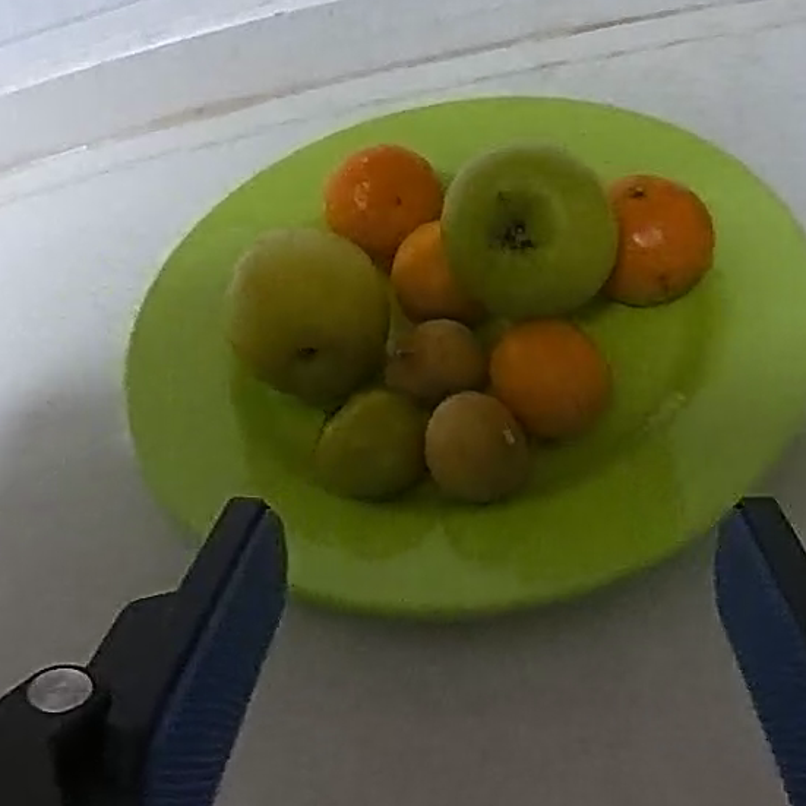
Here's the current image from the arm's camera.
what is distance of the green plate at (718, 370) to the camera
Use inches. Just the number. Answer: 9.9
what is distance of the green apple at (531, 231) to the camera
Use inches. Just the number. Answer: 9.3
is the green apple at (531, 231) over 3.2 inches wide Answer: No
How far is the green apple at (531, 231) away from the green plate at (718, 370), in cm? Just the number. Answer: 6.9
